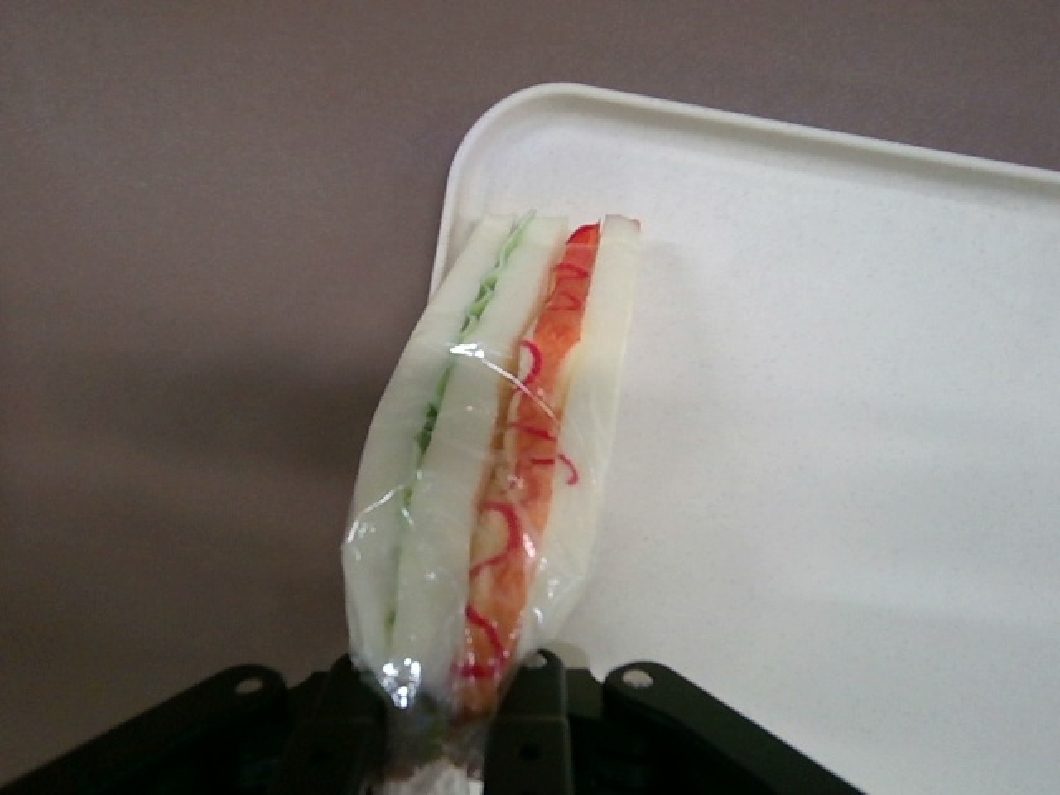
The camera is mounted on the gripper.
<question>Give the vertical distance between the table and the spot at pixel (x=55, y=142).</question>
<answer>It's 0.0 inches up.</answer>
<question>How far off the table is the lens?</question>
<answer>The camera is at 8.4 inches.</answer>
